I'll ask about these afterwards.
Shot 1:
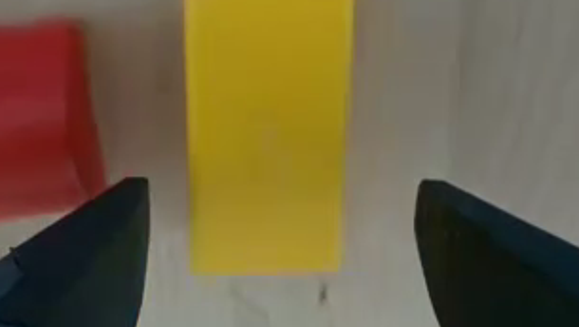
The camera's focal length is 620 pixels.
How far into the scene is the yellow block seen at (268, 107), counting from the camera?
0.11 m

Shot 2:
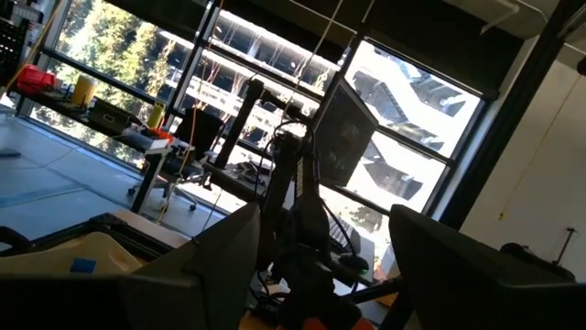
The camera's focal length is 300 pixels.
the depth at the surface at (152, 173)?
2.25 m

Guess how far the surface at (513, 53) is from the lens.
3.10 m

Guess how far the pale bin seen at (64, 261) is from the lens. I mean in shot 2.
0.52 m

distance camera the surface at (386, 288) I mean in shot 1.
0.16 m

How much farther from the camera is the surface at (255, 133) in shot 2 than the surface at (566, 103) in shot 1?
3.09 m

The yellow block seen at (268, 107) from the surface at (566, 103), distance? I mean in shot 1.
0.08 m

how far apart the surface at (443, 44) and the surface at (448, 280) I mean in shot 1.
0.07 m

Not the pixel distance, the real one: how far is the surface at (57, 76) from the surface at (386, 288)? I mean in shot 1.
0.10 m

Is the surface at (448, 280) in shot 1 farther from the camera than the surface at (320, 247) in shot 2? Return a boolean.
false

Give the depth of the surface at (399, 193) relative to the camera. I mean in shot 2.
3.58 m

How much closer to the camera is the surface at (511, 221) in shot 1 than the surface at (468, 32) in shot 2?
3.01 m

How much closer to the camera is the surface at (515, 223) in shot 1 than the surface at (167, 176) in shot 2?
2.61 m

